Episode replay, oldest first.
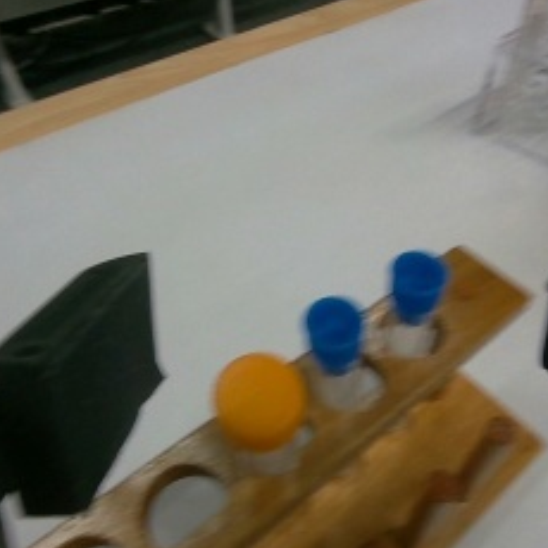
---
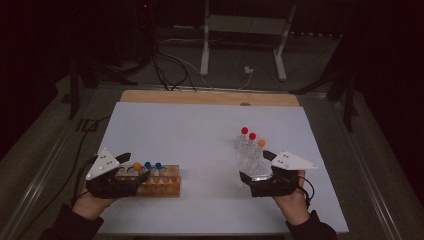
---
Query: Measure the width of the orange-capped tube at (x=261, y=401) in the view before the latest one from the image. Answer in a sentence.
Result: I'd say 0.8 in.
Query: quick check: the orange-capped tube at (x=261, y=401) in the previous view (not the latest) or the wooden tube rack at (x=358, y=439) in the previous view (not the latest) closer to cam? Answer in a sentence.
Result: That's the orange-capped tube.
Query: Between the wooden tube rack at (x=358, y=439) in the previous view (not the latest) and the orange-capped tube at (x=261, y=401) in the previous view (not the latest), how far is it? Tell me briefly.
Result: 1.9 in
